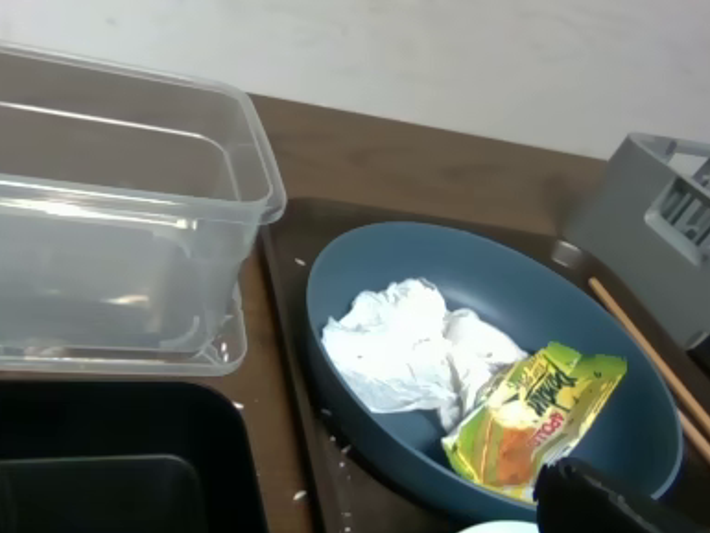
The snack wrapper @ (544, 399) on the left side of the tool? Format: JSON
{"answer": false}

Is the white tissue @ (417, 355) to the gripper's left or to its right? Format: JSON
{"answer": "right"}

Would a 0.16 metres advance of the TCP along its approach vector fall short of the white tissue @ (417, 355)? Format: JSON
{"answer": true}

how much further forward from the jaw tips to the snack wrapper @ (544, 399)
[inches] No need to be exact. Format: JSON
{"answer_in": 8}

